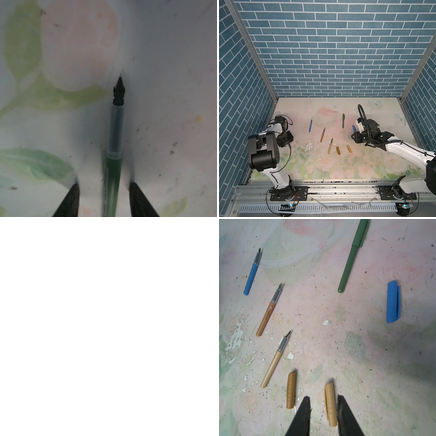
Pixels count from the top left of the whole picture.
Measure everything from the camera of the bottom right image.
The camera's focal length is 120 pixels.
Q1. Quick one: lateral offset from the jaws to the slim blue pen at (251, 275)? [cm] Return JSON. Positive means left.
A1. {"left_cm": 18.2}

Q2. Robot self-check: advance 14cm in gripper direction; still short of the slim blue pen at (251, 275)? Return JSON.
A2. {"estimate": true}

Q3. Work out whether, in its camera frame, the gripper shifts up or down to point straight at the slim blue pen at (251, 275). Return JSON.
A3. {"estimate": "up"}

